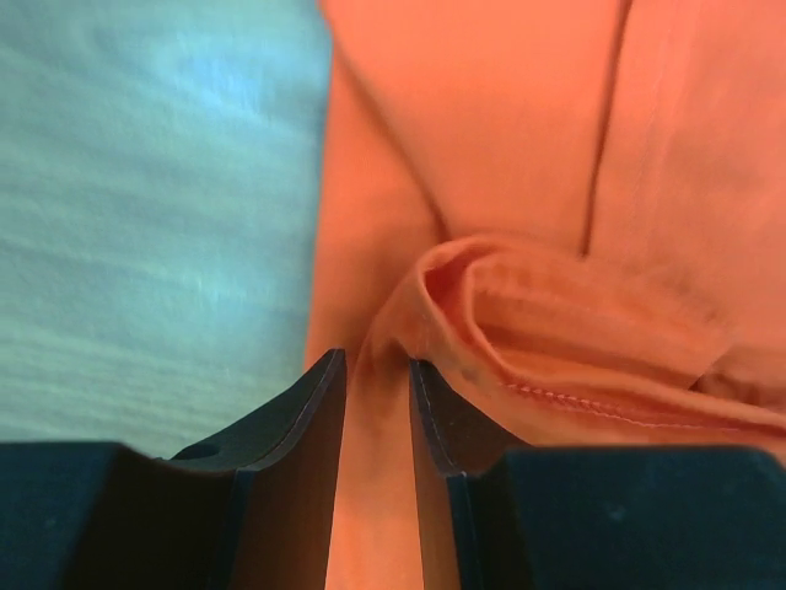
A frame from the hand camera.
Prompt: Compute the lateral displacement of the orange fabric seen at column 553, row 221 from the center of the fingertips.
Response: right: 2 inches

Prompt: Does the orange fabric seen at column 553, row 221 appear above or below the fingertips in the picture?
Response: above

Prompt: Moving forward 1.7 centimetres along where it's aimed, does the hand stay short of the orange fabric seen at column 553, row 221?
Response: yes

